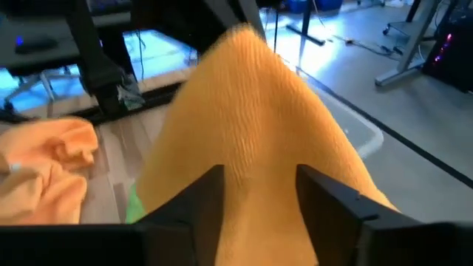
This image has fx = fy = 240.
Prompt: Gripper needs to face the small green towel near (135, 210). What's the shift across and up/down in centimeters?
Response: Needs 19.7 cm left and 21.9 cm down to point at the small green towel.

Prompt: What's the z-distance of the small green towel from the camera in centimeters?
Response: Maybe 42.0 cm.

